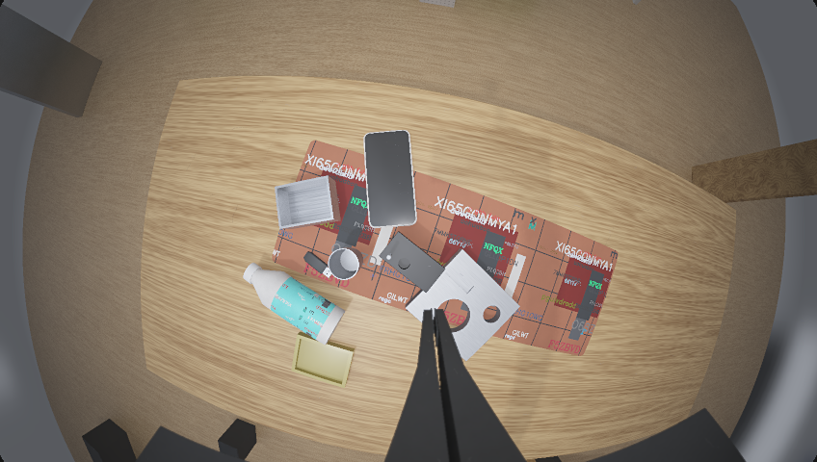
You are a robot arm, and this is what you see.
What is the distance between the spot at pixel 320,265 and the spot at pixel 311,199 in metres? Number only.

0.098

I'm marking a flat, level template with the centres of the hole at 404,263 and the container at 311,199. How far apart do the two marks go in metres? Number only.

0.159

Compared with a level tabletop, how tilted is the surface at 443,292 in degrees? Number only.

0

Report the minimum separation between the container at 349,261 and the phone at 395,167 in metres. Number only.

0.038

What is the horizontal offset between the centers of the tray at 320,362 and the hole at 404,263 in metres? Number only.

0.208

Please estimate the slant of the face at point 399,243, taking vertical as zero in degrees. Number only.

90

